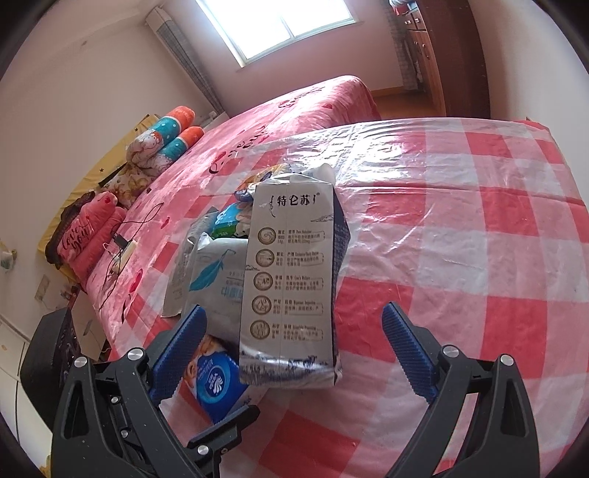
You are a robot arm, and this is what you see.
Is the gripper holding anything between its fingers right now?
No, the fingers are open and not gripping anything.
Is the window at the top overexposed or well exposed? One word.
Overexposed
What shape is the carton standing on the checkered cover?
Tall rectangular box
Which is the closer of the two, the surface at (293, 174) or the silver milk carton at (291, 291)?
the silver milk carton at (291, 291)
